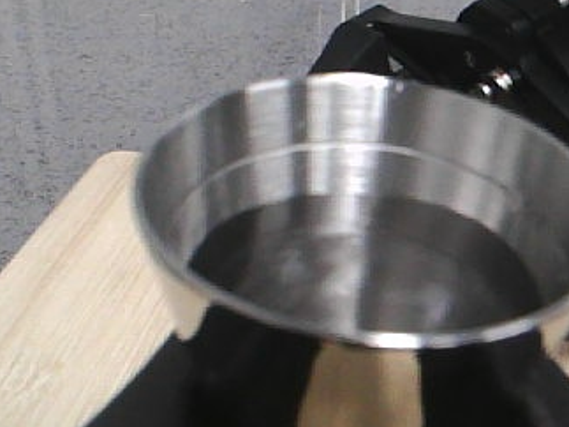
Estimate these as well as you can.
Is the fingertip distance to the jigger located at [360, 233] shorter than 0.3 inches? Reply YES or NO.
NO
